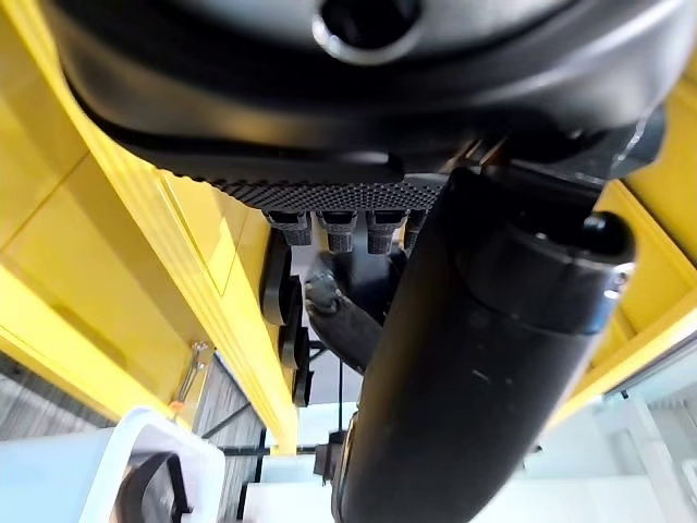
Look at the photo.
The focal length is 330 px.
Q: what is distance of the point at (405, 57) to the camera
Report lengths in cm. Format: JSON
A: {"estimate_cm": 4.2}
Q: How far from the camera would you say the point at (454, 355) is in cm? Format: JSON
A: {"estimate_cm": 6.4}
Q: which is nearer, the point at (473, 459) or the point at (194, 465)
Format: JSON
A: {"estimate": "point at (473, 459)"}
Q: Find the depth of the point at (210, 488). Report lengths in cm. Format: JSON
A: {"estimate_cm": 66.5}
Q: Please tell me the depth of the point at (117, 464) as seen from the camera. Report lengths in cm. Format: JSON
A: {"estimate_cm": 38.8}
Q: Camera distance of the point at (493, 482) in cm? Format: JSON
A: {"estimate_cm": 7.9}
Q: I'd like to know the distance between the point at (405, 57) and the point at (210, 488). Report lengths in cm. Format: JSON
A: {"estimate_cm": 83.4}
